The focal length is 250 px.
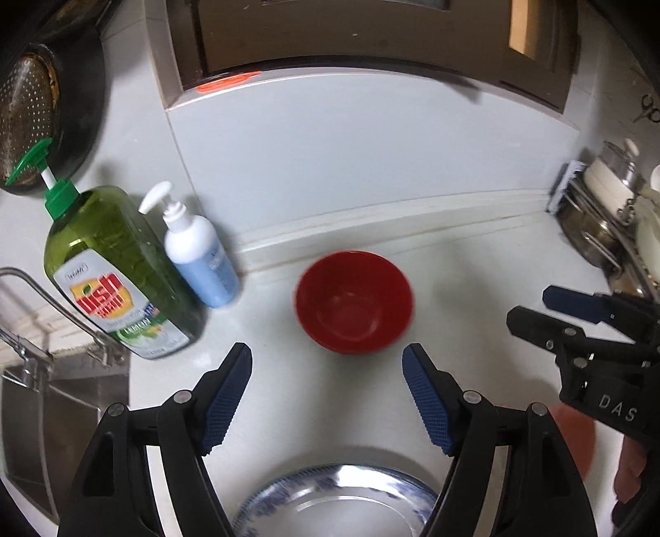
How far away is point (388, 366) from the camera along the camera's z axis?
0.836 ft

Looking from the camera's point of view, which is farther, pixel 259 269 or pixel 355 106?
pixel 259 269

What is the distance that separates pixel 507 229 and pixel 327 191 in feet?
1.194

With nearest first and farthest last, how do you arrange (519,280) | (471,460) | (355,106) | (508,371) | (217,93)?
(471,460) → (217,93) → (355,106) → (508,371) → (519,280)

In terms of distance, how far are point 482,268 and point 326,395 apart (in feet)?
0.953

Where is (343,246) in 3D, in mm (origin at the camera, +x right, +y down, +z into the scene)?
(23, -48, 357)

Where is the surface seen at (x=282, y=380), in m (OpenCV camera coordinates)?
(-0.047, 0.104, 0.247)

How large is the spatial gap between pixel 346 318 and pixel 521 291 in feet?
0.926

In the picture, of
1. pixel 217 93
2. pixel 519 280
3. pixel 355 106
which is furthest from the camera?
pixel 519 280

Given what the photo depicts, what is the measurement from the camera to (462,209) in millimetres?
363

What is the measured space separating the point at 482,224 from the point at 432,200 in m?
0.137

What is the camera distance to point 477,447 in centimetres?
4.9

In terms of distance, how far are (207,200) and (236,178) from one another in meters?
0.044

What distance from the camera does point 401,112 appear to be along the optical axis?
232 millimetres

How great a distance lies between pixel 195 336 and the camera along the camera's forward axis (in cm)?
27.4

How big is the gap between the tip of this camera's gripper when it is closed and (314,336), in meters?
0.092

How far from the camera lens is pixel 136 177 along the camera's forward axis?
0.198 meters

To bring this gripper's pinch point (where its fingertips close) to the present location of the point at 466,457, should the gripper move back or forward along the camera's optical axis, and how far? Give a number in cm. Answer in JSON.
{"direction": "back", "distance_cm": 8.3}

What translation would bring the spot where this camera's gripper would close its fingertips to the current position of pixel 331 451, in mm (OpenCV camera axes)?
(4, 128, 71)

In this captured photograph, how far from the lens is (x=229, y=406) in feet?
0.265

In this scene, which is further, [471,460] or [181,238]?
[181,238]

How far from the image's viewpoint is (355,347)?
231 mm

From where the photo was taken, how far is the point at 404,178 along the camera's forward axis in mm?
310

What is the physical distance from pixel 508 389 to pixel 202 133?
1.428 feet

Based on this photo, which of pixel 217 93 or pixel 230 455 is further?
pixel 230 455

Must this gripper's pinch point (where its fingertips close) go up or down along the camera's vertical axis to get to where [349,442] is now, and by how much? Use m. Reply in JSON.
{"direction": "down", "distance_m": 0.121}

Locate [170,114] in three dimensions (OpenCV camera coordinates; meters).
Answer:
(-0.148, -0.157, 0.166)
